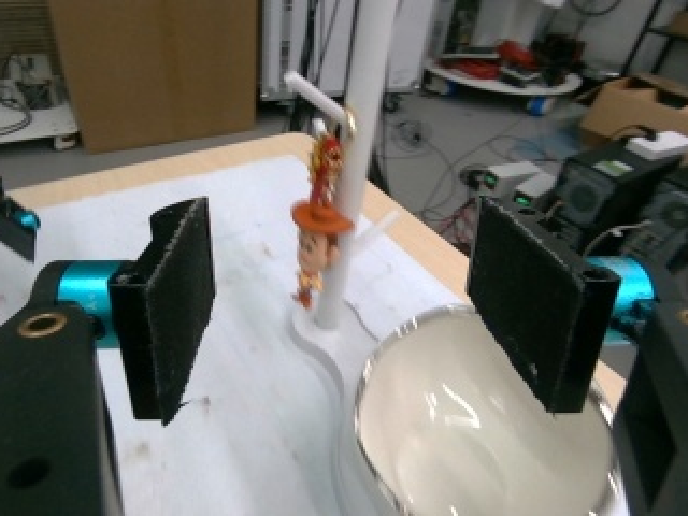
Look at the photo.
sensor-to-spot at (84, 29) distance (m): 1.6
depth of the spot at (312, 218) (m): 0.3
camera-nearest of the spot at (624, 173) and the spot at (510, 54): spot at (624, 173)
